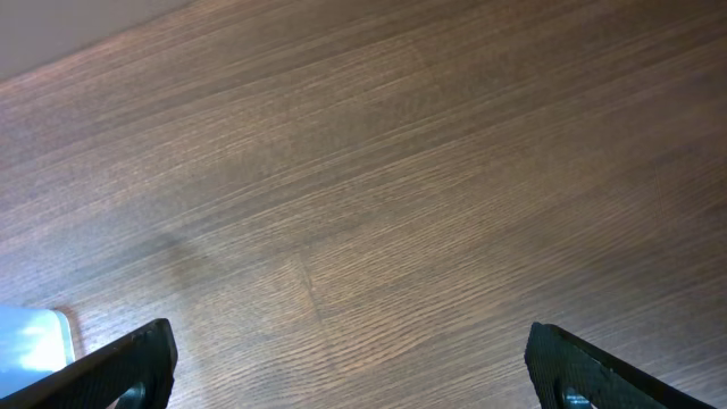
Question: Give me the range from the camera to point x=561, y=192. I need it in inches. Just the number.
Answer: 11.7

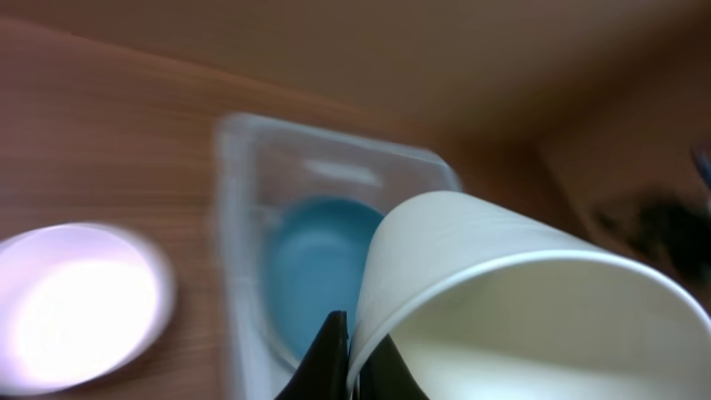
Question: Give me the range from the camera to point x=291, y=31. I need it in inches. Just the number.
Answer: 19.4

